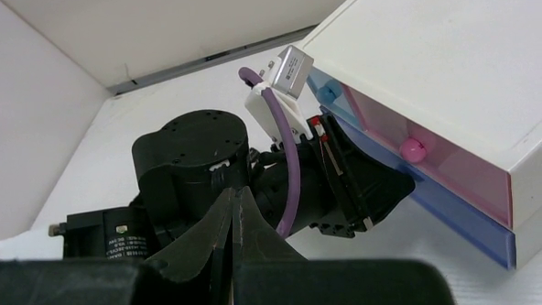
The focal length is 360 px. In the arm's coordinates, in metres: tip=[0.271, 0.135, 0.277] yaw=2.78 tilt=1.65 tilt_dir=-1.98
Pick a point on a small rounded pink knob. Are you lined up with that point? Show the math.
Small rounded pink knob: at (412, 150)
Going straight down, the gripper lands at: (330, 284)
Gap right in the image ≈ 0.071 m
Gap up in the image ≈ 0.097 m
Image right, in the arm's axes = (cos(yaw), sin(yaw)) = (cos(2.78), sin(2.78)) = (-0.935, 0.354)
Image up, in the arm's axes = (-sin(yaw), cos(yaw)) = (-0.354, -0.935)
Move = gap right * image right + gap up * image up = 0.071 * (-0.935, 0.354) + 0.097 * (-0.354, -0.935) = (-0.101, -0.066) m
New position = tip + move = (0.271, 0.135) + (-0.101, -0.066) = (0.170, 0.069) m
Length of the move = sqrt((-0.101)^2 + (-0.066)^2) = 0.121 m
Lined up (within 0.02 m)? 0.121 >= 0.02, so no
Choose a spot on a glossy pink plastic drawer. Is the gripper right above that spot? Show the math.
Glossy pink plastic drawer: at (470, 177)
Going straight down, the gripper lands at: (330, 284)
Gap right in the image ≈ 0.097 m
Gap up in the image ≈ 0.061 m
Image right, in the arm's axes = (cos(yaw), sin(yaw)) = (cos(2.78), sin(2.78)) = (-0.935, 0.354)
Image up, in the arm's axes = (-sin(yaw), cos(yaw)) = (-0.354, -0.935)
Move = gap right * image right + gap up * image up = 0.097 * (-0.935, 0.354) + 0.061 * (-0.354, -0.935) = (-0.112, -0.023) m
New position = tip + move = (0.271, 0.135) + (-0.112, -0.023) = (0.159, 0.112) m
Length of the move = sqrt((-0.112)^2 + (-0.023)^2) = 0.114 m
Lined up (within 0.02 m)? 0.114 >= 0.02, so no
